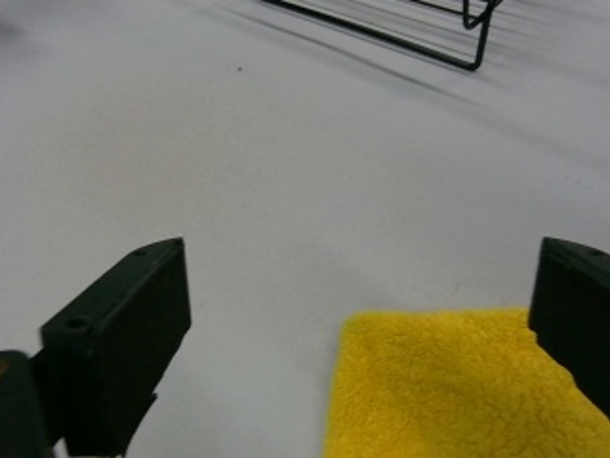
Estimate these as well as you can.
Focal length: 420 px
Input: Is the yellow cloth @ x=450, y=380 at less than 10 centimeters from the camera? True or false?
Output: false
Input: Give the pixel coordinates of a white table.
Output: x=281, y=172
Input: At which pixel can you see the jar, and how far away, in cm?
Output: There isn't a jar in this view.
